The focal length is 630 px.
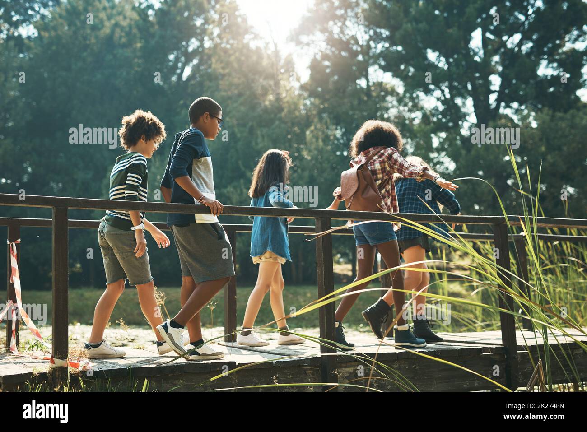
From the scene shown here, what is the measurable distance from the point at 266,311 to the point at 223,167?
6.23 meters

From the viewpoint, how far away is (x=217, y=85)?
23.9 m

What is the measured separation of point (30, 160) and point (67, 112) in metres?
2.68

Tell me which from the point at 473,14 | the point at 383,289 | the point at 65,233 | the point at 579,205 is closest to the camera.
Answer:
the point at 65,233

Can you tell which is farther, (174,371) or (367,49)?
(367,49)

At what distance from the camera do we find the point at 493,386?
4508 mm

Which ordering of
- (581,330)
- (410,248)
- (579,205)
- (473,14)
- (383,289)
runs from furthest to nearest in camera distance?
(473,14), (579,205), (410,248), (383,289), (581,330)

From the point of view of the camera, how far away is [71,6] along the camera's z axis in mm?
26250

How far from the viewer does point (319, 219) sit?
398 cm

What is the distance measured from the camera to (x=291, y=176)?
21109 millimetres

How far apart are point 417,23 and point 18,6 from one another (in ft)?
65.2

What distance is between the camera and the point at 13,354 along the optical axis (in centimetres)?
411

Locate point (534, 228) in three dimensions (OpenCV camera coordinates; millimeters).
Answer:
(877, 46, 2285)

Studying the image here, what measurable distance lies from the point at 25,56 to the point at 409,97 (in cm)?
1592

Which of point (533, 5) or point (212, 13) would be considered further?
point (212, 13)

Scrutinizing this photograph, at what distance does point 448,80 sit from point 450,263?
18835 millimetres

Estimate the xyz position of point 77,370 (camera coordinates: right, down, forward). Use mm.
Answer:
(-1072, 770, 3127)

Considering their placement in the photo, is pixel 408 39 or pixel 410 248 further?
pixel 408 39

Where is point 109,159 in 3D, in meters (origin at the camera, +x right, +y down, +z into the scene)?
(-7.04, -2.16, 24.02)

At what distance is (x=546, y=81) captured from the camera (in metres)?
20.0

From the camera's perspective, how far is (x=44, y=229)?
22.7 m

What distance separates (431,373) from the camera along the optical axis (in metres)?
4.29

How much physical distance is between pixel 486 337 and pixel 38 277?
2045cm
